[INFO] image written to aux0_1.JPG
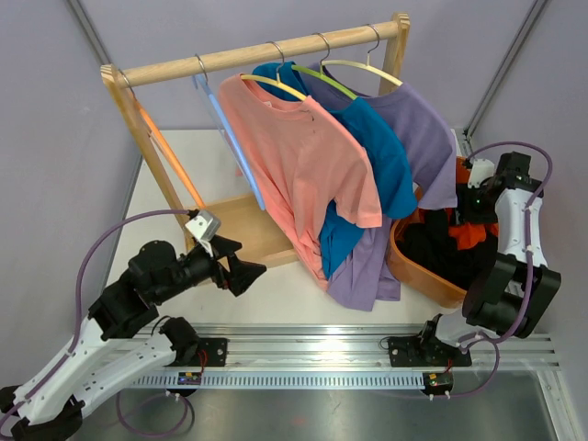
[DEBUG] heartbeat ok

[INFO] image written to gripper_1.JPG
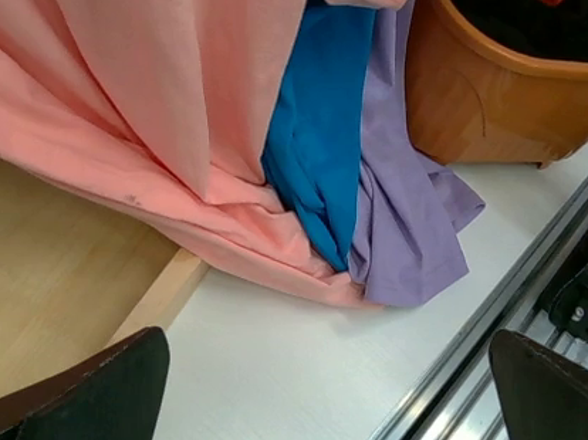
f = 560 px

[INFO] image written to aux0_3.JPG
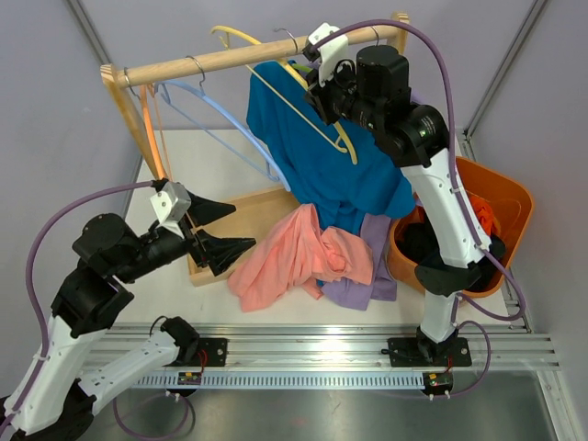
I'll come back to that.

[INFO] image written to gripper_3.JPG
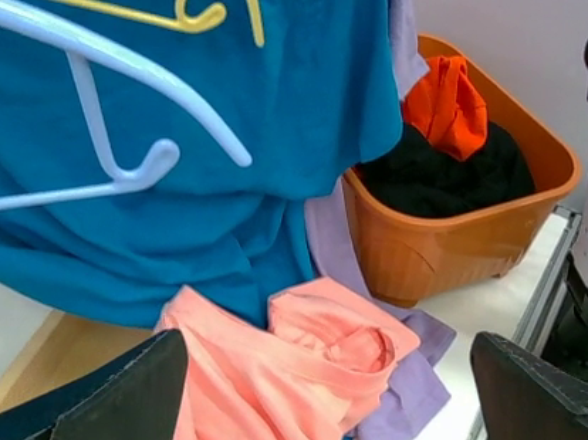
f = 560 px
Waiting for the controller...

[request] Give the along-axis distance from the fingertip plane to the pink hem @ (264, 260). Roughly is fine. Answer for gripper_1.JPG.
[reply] Along the gripper's pointing direction, the pink hem @ (264, 260) lies ahead of the fingertips by 7 inches.
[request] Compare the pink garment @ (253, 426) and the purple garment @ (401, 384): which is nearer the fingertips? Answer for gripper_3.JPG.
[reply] Comparing the pink garment @ (253, 426) with the purple garment @ (401, 384), the fingertips are nearer to the pink garment.
